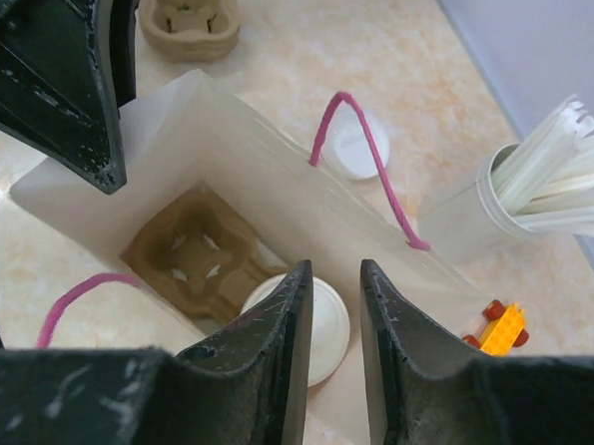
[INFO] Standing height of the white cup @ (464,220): 14.0 cm
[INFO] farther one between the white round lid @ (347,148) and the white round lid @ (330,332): The white round lid @ (347,148)
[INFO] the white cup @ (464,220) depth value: 49.1 cm
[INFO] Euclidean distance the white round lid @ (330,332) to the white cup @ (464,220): 22.6 cm
